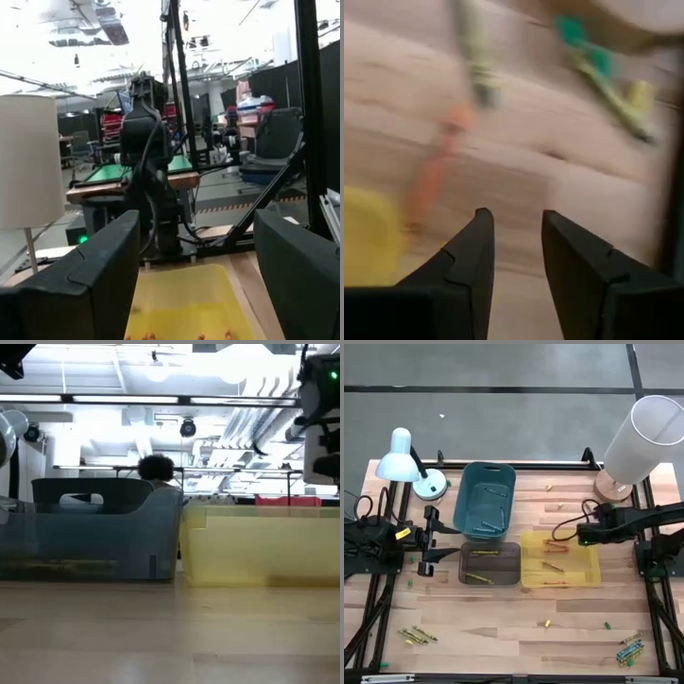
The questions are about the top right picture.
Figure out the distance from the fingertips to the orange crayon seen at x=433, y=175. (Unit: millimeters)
The orange crayon seen at x=433, y=175 is 88 mm away.
